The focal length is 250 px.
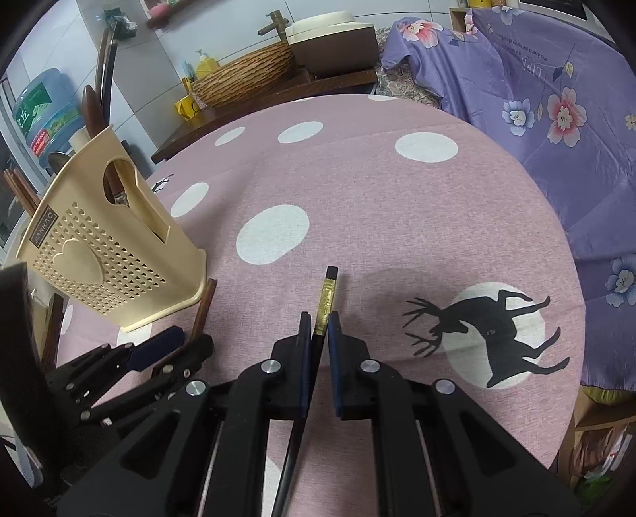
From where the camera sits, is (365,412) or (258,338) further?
(258,338)

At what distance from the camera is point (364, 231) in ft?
0.603

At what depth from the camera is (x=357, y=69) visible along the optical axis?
0.500 metres

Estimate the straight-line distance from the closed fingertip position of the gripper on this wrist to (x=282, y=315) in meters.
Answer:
0.042

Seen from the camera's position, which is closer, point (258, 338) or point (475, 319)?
point (475, 319)

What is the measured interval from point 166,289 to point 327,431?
16.1 centimetres

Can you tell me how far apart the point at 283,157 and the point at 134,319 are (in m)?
0.260

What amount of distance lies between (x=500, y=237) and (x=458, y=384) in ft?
0.361

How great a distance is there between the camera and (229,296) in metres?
0.186

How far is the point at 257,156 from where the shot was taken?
320 millimetres

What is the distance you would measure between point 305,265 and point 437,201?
0.119 meters

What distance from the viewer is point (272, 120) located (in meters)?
0.403

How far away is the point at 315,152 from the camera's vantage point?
277mm

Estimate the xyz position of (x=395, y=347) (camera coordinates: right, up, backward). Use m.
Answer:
(0.044, -0.052, -0.128)

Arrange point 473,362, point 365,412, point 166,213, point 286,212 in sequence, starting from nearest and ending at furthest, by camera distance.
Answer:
point 365,412 → point 473,362 → point 166,213 → point 286,212

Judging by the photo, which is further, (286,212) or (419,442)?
(286,212)

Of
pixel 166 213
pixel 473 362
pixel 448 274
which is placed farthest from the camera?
pixel 166 213

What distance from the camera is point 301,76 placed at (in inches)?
24.20

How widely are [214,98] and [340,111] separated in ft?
1.681

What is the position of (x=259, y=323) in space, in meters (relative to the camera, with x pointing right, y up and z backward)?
(-0.041, -0.046, -0.163)

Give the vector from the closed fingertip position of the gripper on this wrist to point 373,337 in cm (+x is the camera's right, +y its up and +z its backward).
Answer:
(3.1, -1.1, -0.6)

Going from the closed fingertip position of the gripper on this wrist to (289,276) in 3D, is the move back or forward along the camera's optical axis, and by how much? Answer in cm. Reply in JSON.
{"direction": "forward", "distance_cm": 5.0}

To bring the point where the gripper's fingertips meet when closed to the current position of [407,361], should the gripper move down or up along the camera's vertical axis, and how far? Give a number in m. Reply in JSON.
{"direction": "down", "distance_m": 0.021}

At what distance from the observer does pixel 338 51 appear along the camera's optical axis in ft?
1.456

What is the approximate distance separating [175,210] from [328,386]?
12.52 inches

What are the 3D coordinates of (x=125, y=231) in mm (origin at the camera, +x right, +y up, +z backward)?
(-127, 17, -123)

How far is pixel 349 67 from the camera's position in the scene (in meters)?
0.488
